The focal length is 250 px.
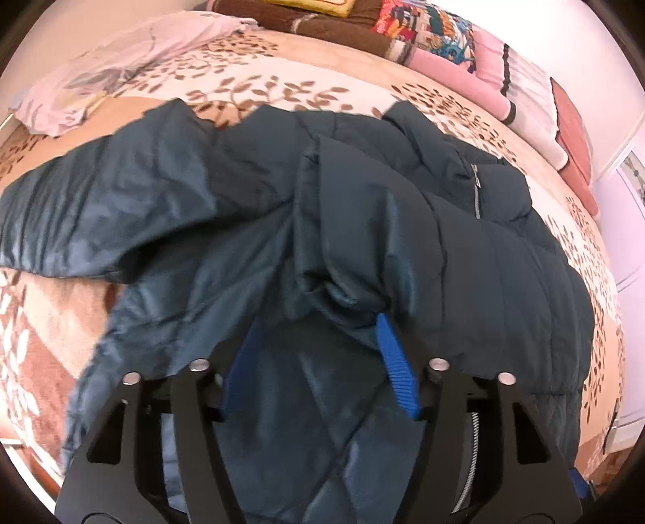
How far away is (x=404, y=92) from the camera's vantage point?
0.397 meters

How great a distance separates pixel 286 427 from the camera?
0.095m

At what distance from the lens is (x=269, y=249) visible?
0.460 ft

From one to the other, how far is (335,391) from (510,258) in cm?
22.7

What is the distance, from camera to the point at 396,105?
0.831ft

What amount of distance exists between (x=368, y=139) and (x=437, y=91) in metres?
0.468

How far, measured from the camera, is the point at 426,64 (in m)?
0.503

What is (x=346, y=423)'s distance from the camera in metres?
0.102

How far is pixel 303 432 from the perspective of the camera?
9.5 cm

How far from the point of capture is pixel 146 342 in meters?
0.100

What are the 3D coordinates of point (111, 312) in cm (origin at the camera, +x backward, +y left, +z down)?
(-10.4, 12.2, 3.2)

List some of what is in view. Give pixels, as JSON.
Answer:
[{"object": "pale lilac cloth", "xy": [100, 72]}]

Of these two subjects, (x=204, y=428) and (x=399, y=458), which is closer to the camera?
(x=204, y=428)

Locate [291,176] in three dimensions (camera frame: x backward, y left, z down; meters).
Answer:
(-0.170, 0.020, -0.058)

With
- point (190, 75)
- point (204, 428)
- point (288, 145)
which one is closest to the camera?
point (204, 428)

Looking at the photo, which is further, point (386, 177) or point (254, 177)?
point (254, 177)

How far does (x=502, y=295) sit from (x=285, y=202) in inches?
8.12

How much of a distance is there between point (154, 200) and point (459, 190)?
0.267 m
